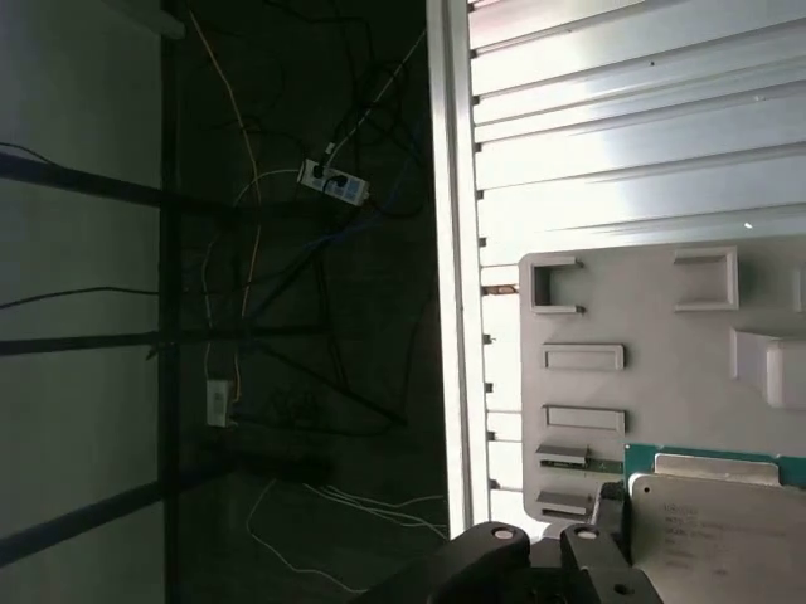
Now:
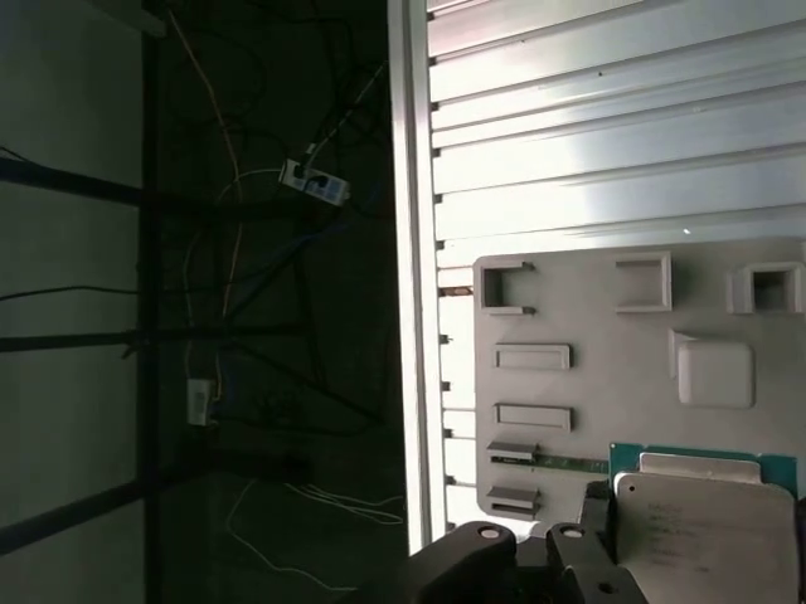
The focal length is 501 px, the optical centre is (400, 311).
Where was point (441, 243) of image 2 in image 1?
[483, 240]
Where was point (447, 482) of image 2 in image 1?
[491, 486]
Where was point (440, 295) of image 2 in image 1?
[482, 293]
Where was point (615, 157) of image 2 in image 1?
[666, 150]
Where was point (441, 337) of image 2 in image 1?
[484, 337]
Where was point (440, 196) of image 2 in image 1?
[481, 193]
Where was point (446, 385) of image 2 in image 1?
[489, 387]
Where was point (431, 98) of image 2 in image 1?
[472, 92]
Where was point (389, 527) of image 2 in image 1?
[410, 529]
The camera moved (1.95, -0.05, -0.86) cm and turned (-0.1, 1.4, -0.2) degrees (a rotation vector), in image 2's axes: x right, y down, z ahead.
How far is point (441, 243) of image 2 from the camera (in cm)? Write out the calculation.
Match in image 1: (483, 240)
Lens distortion: small
Without the rotation = (483, 240) rotated by (0.1, -1.4, 0.2) degrees = (471, 240)
Disparity in x = 471 − 441 = 30 px
Pixels from centre = 471 − 400 = 71 px
Depth = (focal length × move right − pixels from centre × move ahead) ÷ disparity = (501 × 1.95 − 71 × (-0.86)) ÷ 30 = (976.95 − (-61.06)) ÷ 30 = 1038.01 ÷ 30 = 34.6 cm
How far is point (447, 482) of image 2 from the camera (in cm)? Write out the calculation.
Match in image 1: (491, 486)
Lens distortion: small
Without the rotation = (491, 486) rotated by (0.1, -1.4, 0.2) degrees = (478, 485)
Disparity in x = 478 − 447 = 31 px
Pixels from centre = 478 − 400 = 78 px
Depth = (focal length × move right − pixels from centre × move ahead) ÷ disparity = (501 × 1.95 − 78 × (-0.86)) ÷ 31 = (976.95 − (-67.08)) ÷ 31 = 1044.03 ÷ 31 = 33.7 cm
